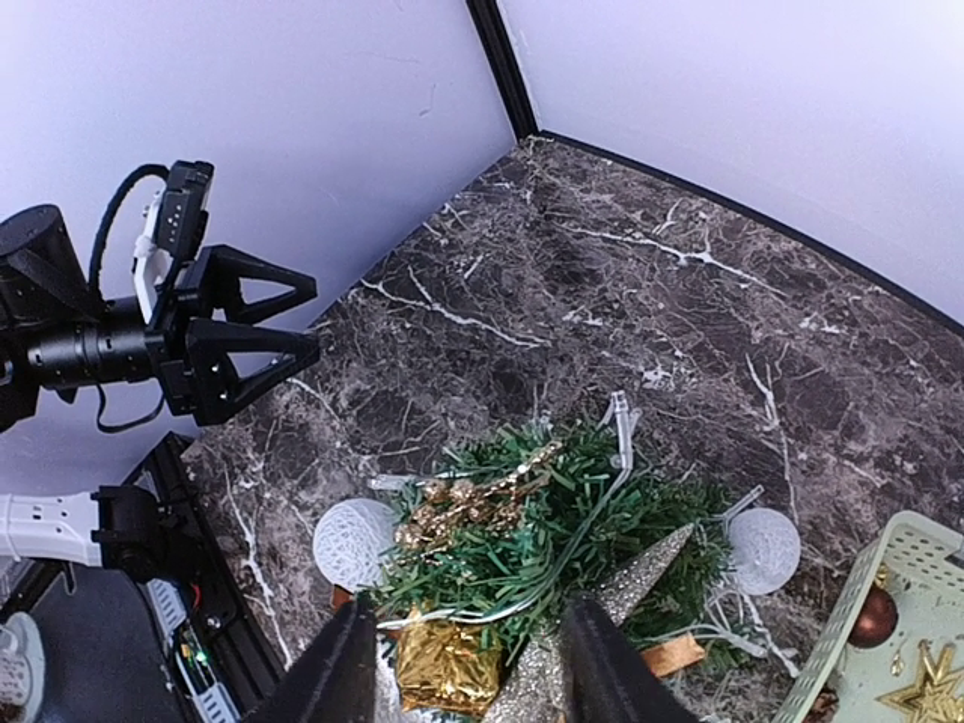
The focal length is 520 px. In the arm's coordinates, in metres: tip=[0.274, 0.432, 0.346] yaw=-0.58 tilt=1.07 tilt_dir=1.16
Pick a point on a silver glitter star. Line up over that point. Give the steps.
Silver glitter star: pixel (533, 693)
Spot straight below the gripper: (531, 641)
Error right in the image: about -0.002 m
Error up in the image: about -0.017 m
Image right, in the arm's axes = (cos(yaw), sin(yaw)) = (cos(-0.58), sin(-0.58)) = (0.836, -0.548)
Image up, in the arm's axes = (-sin(yaw), cos(yaw)) = (0.548, 0.836)
Move = error right * image right + error up * image up = -0.002 * (0.836, -0.548) + (-0.017) * (0.548, 0.836) = (-0.011, -0.013) m
Goal = tip + move = (0.274, 0.432) + (-0.011, -0.013) = (0.263, 0.419) m
Distance to move = sqrt((-0.011)^2 + (-0.013)^2) = 0.017 m
Lined up to begin with (within 0.02 m)? 0.017 < 0.02, so yes
